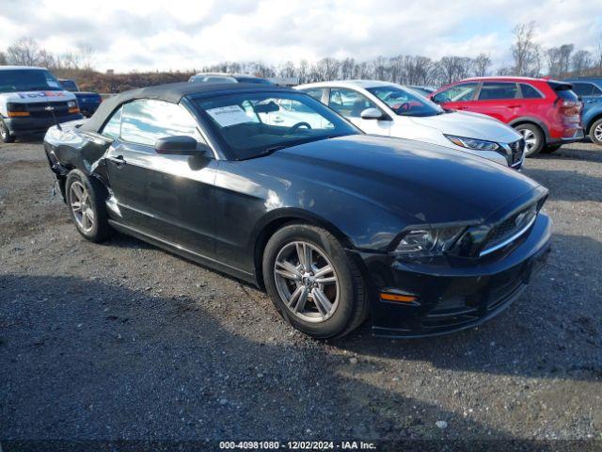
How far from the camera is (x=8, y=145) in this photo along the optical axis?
1171 centimetres

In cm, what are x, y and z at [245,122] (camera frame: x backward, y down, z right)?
(-352, -80, -43)

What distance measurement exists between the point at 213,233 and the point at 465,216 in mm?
1718

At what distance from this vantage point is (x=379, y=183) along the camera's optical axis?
2.72m

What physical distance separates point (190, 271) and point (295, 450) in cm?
218

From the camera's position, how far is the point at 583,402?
235cm

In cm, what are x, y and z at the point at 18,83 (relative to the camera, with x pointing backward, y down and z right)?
(-1179, -372, -739)

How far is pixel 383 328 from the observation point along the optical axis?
2570 mm

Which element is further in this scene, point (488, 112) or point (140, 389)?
point (488, 112)

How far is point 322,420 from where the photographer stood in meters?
2.29

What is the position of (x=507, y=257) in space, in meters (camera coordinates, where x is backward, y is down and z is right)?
(-2.61, 0.18, 1.19)

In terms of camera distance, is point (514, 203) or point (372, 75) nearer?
point (514, 203)

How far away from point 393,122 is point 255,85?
2.67 metres

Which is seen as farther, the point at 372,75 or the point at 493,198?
the point at 372,75

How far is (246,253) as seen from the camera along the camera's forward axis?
10.1 ft

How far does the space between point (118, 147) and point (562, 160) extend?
8.55m

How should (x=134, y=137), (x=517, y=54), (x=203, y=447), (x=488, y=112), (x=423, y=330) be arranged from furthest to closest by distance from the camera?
1. (x=517, y=54)
2. (x=488, y=112)
3. (x=134, y=137)
4. (x=423, y=330)
5. (x=203, y=447)

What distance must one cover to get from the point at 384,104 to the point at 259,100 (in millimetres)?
3030

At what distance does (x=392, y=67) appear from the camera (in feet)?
161

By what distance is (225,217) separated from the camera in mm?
3129

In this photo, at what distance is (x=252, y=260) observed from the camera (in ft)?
10.1

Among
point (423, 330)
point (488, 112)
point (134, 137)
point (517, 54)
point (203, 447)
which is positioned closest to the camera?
point (203, 447)

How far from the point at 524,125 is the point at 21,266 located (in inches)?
351
